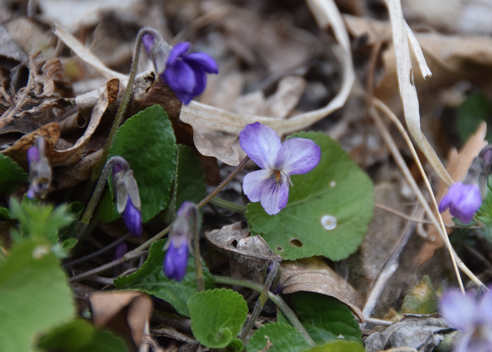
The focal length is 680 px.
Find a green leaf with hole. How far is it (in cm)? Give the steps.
Location: (320, 209)
Opposite edges: (276, 253), (359, 168)
Size in pixels = sqrt((359 - 276)**2 + (253 - 168)**2) = 119 px
Real size ~ 2.9 cm
Distance = focal length * real size / size in pixels = 680 * 2.9 / 119 = 16.6 cm
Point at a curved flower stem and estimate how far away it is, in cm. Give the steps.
Location: (272, 298)
Opposite edges: (212, 275), (315, 344)
Size in pixels = sqrt((315 - 212)**2 + (344 - 275)**2) = 124 px
Real size ~ 2.7 cm
Distance = focal length * real size / size in pixels = 680 * 2.7 / 124 = 14.8 cm
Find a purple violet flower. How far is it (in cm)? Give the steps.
Location: (274, 164)
Opposite edges: (267, 213), (274, 131)
Size in pixels = sqrt((274 - 267)**2 + (213 - 131)**2) = 82 px
Real size ~ 1.9 cm
Distance = focal length * real size / size in pixels = 680 * 1.9 / 82 = 15.8 cm
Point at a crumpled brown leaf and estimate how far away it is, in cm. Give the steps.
Location: (456, 175)
Opposite edges: (420, 264), (483, 122)
Size in pixels = sqrt((483 - 420)**2 + (264 - 122)**2) = 155 px
Real size ~ 4.1 cm
Distance = focal length * real size / size in pixels = 680 * 4.1 / 155 = 18.0 cm
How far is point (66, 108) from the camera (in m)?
0.170
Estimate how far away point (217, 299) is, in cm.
13.8
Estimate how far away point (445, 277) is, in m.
0.168
